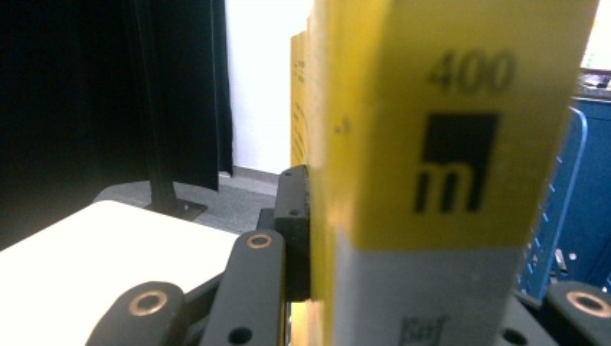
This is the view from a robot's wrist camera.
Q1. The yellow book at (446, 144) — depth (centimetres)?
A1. 3.4

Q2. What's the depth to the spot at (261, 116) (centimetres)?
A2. 195.2

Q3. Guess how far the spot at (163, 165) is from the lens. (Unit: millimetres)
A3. 1559

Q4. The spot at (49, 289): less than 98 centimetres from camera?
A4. yes

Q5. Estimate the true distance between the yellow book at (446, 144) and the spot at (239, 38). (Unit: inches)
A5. 77.7

